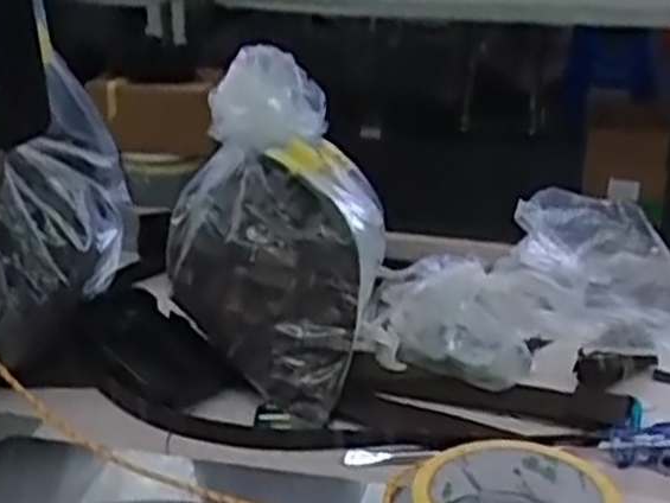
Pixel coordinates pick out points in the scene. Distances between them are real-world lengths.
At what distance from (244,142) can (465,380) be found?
195 mm

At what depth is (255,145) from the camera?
577 mm

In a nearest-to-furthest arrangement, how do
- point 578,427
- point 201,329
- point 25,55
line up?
1. point 25,55
2. point 578,427
3. point 201,329

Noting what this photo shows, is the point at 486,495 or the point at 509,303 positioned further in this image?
the point at 509,303

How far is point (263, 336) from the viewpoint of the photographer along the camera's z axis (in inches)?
21.38

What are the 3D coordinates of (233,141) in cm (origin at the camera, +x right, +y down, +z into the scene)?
(-6.2, -6.7, 58.1)

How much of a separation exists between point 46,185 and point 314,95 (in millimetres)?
178

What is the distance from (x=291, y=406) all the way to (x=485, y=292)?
0.470ft

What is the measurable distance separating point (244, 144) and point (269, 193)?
3.5 cm

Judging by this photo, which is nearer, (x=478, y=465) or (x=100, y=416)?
(x=478, y=465)

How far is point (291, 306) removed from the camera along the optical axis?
53.4cm

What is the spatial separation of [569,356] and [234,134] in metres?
0.25

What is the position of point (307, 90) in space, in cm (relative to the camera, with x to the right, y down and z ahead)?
(-1.7, -10.3, 60.8)

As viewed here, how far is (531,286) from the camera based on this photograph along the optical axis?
579mm

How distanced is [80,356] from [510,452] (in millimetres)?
272

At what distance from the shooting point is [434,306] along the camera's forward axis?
1.962ft

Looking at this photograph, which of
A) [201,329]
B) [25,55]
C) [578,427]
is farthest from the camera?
[201,329]

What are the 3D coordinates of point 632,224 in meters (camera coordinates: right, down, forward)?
(0.192, -0.017, 0.605)

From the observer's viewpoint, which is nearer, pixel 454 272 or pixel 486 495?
pixel 486 495

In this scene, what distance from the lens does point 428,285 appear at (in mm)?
605

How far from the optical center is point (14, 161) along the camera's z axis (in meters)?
0.59

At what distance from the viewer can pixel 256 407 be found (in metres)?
0.55

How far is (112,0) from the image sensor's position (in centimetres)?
265.8
